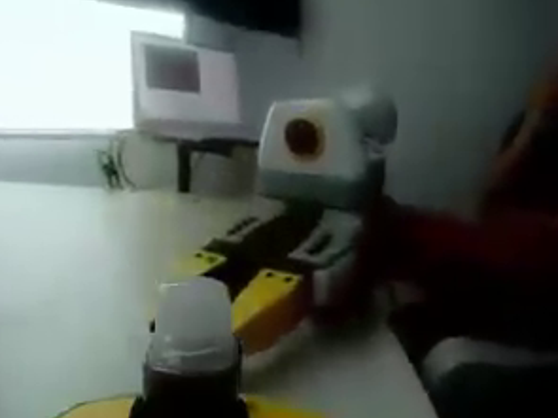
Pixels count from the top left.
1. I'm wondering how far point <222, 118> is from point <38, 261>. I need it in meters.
0.873
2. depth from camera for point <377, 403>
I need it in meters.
0.167
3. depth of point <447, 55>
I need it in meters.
1.116
